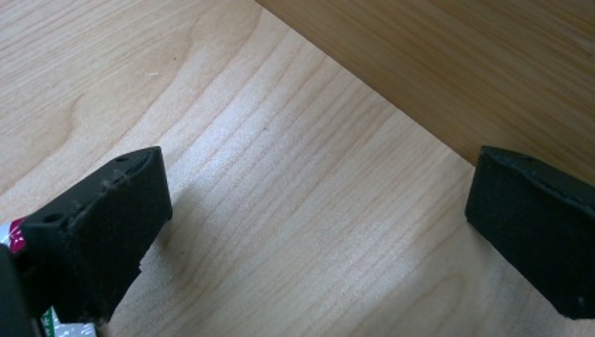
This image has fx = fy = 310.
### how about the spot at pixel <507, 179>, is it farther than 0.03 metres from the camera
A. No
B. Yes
B.

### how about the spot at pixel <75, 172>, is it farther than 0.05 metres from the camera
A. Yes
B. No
A.

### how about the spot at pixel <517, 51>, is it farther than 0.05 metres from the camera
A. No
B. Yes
B.

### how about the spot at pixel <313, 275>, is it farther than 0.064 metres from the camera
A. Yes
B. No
A.

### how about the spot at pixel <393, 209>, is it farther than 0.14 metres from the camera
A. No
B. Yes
A.

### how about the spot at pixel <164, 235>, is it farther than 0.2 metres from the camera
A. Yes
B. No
B.

